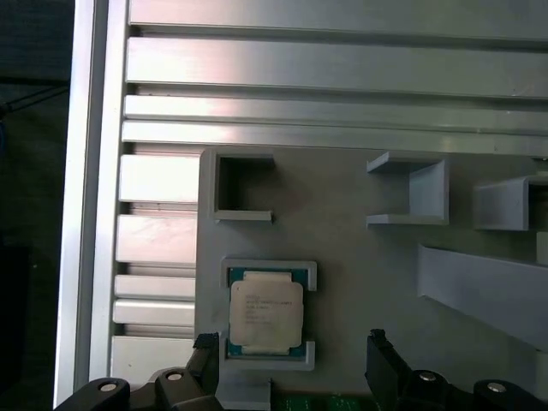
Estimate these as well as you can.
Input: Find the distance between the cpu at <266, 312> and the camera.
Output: 20.0 cm.
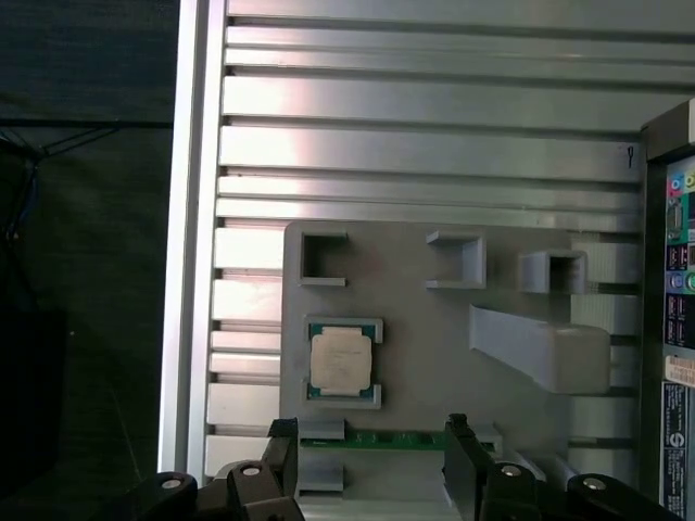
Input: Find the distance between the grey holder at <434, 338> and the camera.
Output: 32.6 cm.
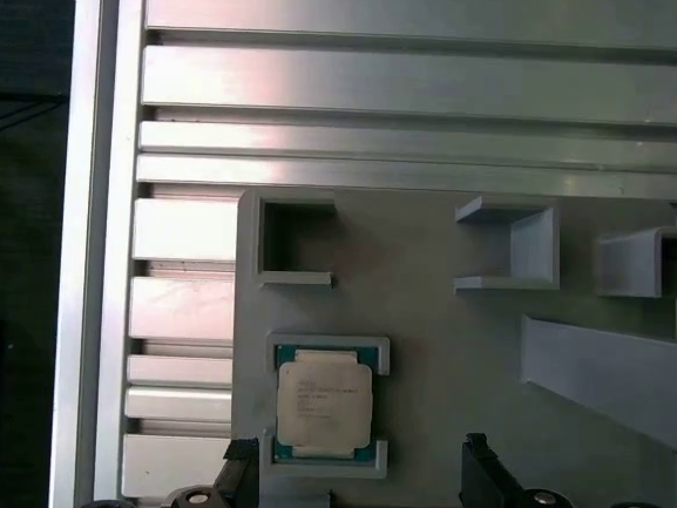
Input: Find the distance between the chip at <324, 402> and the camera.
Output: 21.0 cm.
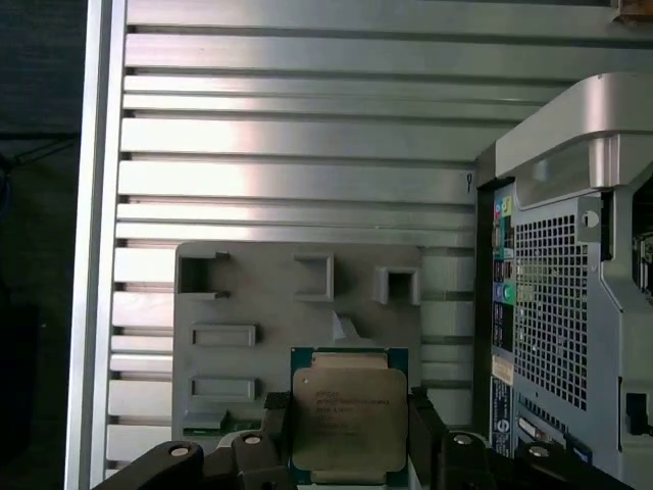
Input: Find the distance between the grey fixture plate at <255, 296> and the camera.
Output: 36.0 cm.
